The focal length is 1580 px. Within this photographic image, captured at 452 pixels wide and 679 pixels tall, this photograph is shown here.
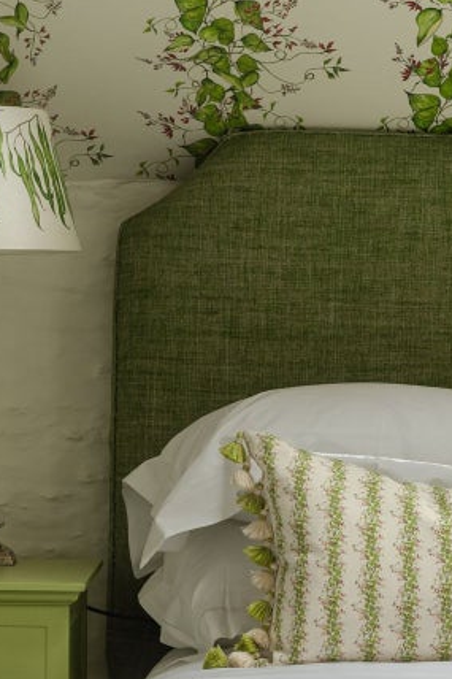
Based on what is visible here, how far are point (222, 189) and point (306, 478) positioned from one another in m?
0.72

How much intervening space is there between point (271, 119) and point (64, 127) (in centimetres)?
36

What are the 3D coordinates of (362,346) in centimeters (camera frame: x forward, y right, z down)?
(266, 23, 1)

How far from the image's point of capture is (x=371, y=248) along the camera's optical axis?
8.75 ft

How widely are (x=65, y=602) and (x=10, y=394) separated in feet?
1.95

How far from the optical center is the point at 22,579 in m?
2.32

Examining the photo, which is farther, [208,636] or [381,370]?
[381,370]

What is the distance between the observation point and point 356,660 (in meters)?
2.05

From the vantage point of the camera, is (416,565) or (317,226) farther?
(317,226)

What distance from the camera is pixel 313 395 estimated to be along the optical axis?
2.38 m

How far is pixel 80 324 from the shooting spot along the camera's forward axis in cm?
280

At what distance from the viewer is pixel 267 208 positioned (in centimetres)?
268

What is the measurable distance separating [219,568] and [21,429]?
2.08 ft

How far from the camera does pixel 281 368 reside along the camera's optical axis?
266 centimetres

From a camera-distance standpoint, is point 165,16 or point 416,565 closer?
point 416,565

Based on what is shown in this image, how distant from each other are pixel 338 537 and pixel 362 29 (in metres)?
1.00

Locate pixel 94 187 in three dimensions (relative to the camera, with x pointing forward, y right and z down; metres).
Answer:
(2.82, -0.23, -0.26)

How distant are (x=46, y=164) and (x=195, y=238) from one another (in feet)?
0.95

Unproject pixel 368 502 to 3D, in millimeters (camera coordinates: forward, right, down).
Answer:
(2104, 192, 218)

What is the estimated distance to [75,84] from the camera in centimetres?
277

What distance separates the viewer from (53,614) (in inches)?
90.7
